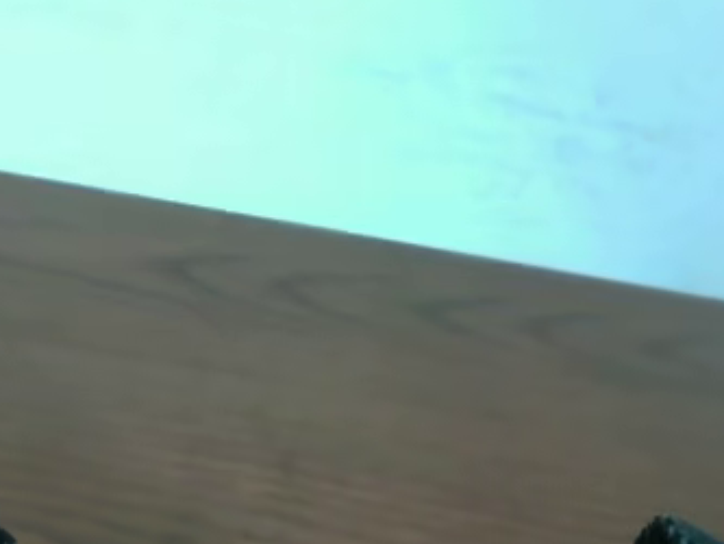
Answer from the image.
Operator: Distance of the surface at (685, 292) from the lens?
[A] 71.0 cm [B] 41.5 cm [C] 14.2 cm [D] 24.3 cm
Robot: [A] 71.0 cm
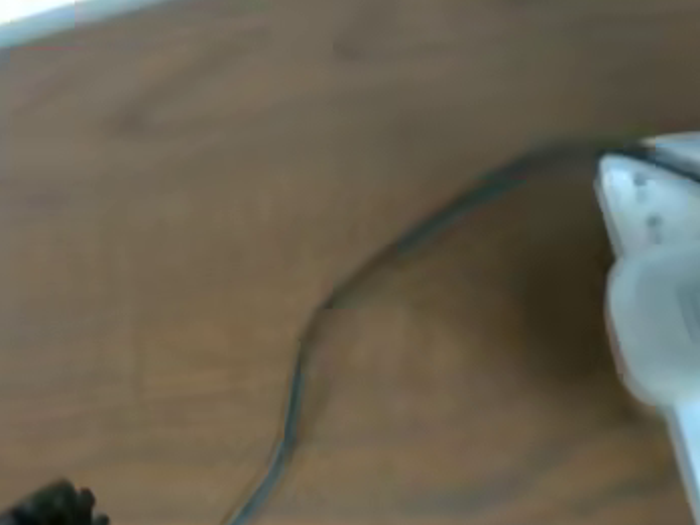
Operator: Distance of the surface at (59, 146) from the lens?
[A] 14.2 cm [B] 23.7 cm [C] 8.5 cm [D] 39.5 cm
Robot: [D] 39.5 cm
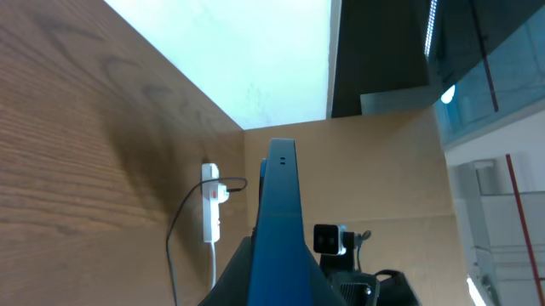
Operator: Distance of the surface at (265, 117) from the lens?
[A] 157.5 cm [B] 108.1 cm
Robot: [B] 108.1 cm
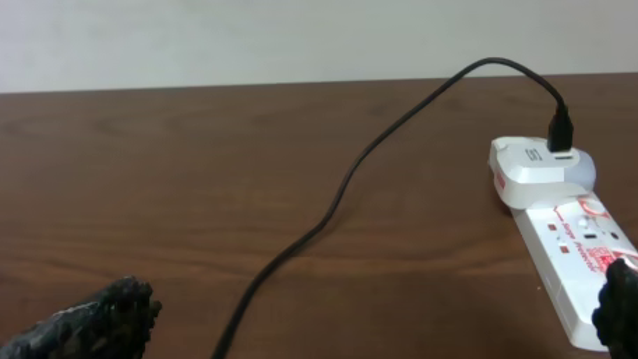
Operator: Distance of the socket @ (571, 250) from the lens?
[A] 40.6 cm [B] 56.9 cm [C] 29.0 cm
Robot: [C] 29.0 cm
